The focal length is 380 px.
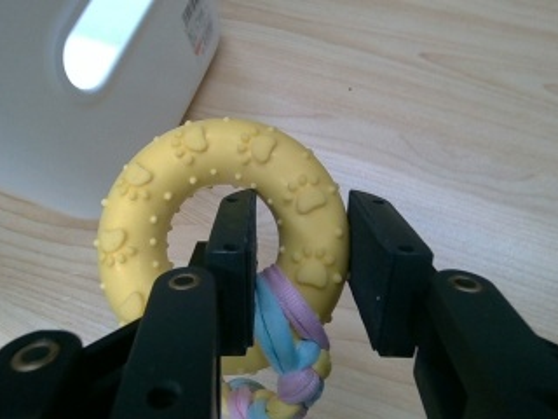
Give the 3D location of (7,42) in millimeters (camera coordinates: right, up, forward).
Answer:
(-84, 52, 115)

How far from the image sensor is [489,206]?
212mm

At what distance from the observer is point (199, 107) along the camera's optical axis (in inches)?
9.99

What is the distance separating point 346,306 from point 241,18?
213mm

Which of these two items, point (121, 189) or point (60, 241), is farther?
point (60, 241)

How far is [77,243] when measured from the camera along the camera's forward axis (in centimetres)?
23.2

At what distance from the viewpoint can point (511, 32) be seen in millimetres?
246

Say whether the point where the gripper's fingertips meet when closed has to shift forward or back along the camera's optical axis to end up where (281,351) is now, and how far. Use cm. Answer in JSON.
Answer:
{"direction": "back", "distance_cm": 2.9}

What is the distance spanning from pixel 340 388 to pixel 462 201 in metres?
0.12

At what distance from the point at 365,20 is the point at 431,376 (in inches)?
9.95

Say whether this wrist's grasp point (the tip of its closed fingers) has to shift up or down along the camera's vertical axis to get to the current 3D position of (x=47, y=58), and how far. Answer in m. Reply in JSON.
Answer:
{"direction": "up", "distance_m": 0.059}

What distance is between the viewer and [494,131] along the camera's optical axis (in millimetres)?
226

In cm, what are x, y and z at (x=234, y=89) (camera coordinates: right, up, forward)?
(-3.0, 8.1, 25.5)

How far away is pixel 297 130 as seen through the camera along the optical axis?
0.24 metres

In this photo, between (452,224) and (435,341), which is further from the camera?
(452,224)

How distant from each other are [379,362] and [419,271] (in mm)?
138

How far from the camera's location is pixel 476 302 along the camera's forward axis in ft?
0.22

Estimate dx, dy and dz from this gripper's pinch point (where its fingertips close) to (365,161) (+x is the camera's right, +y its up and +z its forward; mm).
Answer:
(45, 35, 116)

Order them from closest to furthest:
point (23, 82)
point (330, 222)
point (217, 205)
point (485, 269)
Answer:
point (330, 222) → point (23, 82) → point (485, 269) → point (217, 205)

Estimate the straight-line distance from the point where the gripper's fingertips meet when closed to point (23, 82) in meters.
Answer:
0.11

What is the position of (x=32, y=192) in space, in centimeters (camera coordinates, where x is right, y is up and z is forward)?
(-12.1, 0.8, 18.2)

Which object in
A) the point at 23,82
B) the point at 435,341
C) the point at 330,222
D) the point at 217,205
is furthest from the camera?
the point at 217,205

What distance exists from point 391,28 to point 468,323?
0.806 ft

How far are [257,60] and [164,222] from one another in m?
0.20

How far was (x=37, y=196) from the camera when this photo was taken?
189 mm

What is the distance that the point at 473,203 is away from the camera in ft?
0.70

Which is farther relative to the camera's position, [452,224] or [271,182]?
[452,224]
